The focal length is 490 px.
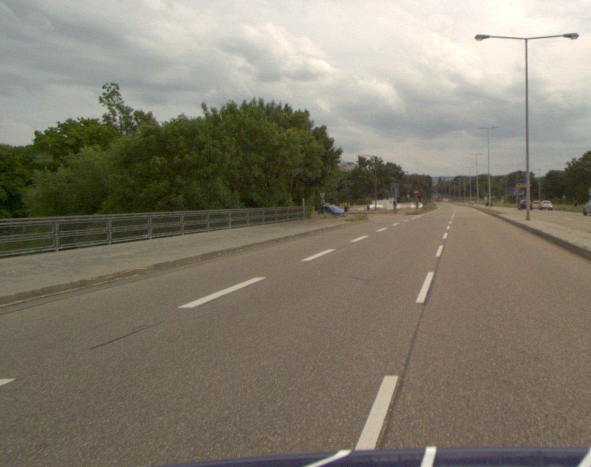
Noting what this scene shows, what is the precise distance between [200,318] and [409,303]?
10.4 feet

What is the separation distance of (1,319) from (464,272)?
8293mm

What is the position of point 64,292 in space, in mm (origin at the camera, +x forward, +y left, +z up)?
(11025, 4143, -1077)

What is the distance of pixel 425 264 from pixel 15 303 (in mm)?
8071

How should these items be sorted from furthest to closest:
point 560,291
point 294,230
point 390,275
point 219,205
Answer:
1. point 219,205
2. point 294,230
3. point 390,275
4. point 560,291

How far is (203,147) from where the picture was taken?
30.1 meters

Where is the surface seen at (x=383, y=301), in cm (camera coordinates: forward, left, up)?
(806, -150, -113)

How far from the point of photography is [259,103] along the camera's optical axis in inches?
1629

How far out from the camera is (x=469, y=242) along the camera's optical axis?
1730 centimetres

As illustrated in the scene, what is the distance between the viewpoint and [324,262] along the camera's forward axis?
14.0m

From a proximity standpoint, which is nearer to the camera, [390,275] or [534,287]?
[534,287]

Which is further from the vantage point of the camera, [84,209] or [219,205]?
[84,209]

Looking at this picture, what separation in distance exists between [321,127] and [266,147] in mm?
11009

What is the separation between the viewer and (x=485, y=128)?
55.0 m

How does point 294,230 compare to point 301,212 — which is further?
point 301,212

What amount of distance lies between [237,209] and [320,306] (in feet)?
72.8

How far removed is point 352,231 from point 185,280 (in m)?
15.5

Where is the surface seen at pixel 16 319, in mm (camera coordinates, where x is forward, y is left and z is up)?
(9409, 4170, -1328)

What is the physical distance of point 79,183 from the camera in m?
42.5

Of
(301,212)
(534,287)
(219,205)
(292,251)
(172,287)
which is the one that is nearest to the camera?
(534,287)

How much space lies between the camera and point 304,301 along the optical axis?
8.68 meters

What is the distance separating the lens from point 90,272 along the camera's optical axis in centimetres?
1345

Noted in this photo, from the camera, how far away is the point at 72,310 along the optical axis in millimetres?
9805
